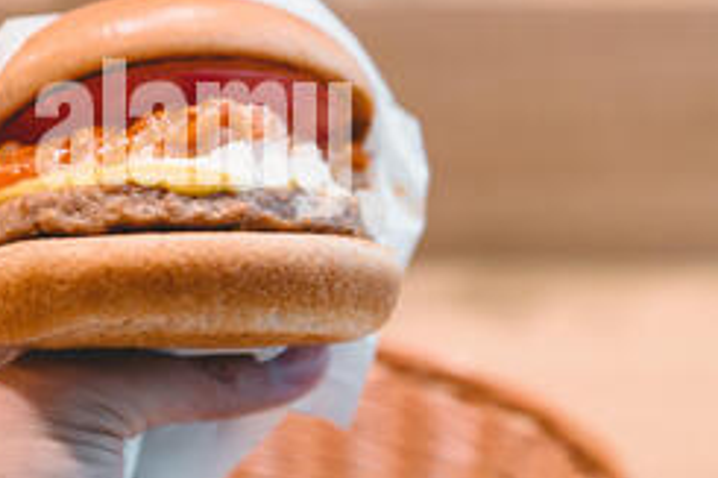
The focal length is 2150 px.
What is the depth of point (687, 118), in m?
0.79
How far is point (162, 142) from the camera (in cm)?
50.4
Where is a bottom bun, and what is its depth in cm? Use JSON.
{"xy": [180, 291], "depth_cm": 47.3}
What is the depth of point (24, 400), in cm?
51.2
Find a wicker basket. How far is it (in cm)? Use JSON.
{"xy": [426, 470], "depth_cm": 67.5}
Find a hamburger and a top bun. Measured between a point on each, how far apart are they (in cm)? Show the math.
Hamburger: at (168, 186), depth ≈ 49.4 cm
Top bun: at (168, 42), depth ≈ 50.0 cm
Difference across the image ≈ 3.3 cm
Depth difference = 50.0 − 49.4 = 0.6 cm
Distance = √(difference across the image² + depth difference²) = √(3.3² + 0.6²) = 3.4 cm
